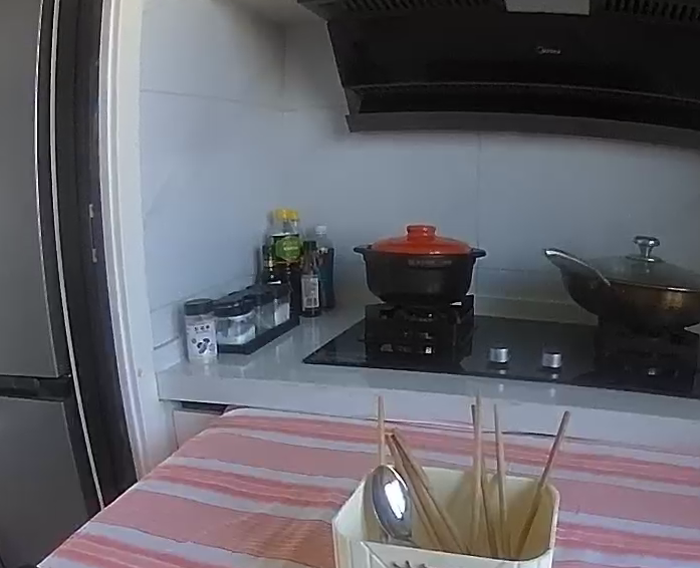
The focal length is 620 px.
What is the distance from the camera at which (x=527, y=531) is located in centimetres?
44.5

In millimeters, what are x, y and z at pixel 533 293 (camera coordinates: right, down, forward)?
(417, 13, 1379)

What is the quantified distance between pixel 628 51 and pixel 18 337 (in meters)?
1.287

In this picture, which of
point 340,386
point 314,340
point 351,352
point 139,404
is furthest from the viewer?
point 314,340

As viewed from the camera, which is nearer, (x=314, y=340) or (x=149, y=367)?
(x=149, y=367)

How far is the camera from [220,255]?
1267 mm

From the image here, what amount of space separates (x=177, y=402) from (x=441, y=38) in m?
0.864

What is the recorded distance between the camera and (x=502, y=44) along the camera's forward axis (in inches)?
45.43

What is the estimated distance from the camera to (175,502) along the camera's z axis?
2.270ft

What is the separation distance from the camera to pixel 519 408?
843mm

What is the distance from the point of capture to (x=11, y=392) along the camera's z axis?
1.130 meters

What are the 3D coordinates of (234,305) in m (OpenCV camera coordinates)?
(-0.213, 0.034, 1.135)

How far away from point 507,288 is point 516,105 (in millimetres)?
427

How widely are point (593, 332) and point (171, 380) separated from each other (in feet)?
2.736

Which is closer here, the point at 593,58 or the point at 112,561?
the point at 112,561

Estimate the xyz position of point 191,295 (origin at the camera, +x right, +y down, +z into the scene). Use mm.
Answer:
(-303, 12, 1165)

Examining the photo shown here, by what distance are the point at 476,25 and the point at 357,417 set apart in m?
0.797

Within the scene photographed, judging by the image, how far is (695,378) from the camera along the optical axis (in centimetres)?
92.3

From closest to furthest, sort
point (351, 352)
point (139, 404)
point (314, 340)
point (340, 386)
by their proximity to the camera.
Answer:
point (340, 386) < point (139, 404) < point (351, 352) < point (314, 340)

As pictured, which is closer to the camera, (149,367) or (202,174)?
(149,367)

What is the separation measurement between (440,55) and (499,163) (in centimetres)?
29.7

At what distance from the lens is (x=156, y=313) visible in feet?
3.462

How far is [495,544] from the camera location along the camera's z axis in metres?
0.455
